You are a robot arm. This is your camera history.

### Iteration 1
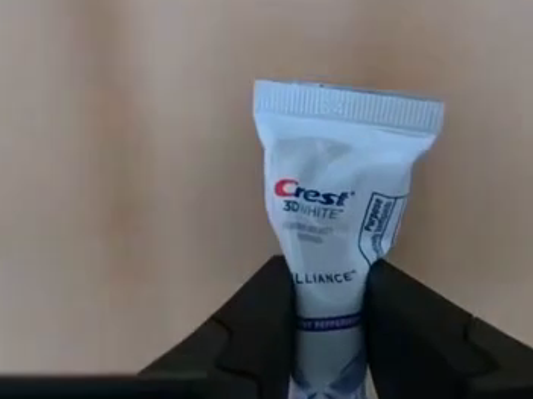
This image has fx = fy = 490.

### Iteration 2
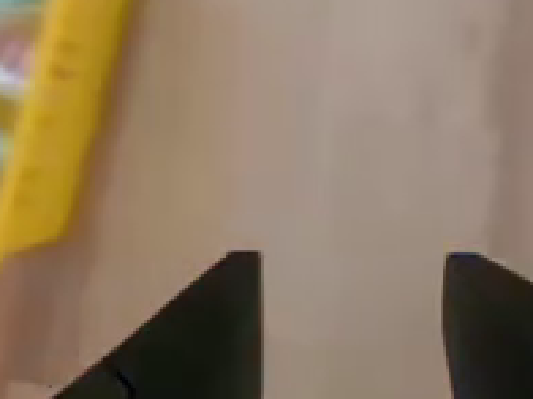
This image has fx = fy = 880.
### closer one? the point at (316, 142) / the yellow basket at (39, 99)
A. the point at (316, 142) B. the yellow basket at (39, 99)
B

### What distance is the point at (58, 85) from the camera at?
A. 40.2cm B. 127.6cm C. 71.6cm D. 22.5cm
D

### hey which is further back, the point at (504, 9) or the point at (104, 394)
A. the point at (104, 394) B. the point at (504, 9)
B

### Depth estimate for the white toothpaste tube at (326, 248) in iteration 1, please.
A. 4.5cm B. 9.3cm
B

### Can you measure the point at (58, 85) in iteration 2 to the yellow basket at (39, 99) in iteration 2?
1.1cm.

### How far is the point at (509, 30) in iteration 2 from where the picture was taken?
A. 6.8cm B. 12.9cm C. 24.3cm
C

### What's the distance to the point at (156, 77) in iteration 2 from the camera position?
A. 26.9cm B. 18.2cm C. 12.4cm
A

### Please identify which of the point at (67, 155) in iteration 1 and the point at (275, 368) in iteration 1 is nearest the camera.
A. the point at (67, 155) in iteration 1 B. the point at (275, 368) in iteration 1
B

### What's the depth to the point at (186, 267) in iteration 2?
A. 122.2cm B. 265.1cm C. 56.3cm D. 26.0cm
D

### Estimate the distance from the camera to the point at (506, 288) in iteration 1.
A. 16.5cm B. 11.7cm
B

